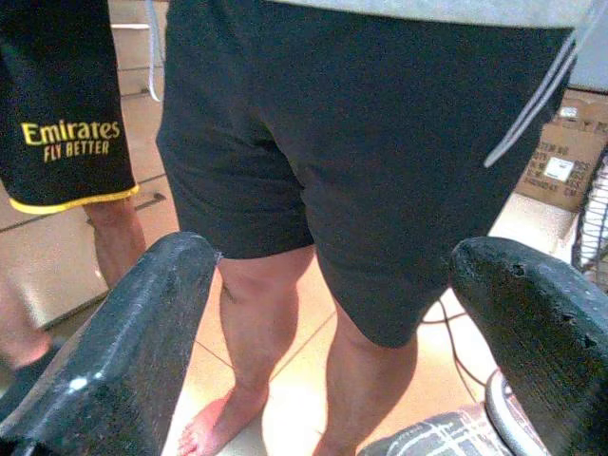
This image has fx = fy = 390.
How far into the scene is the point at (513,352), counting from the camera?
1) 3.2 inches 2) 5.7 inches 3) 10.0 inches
1)

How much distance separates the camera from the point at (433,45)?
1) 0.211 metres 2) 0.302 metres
1)

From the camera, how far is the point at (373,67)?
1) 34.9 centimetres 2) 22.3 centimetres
2)

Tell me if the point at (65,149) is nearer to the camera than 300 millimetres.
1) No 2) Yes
1)

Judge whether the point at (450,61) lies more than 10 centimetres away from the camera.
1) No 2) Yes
2)

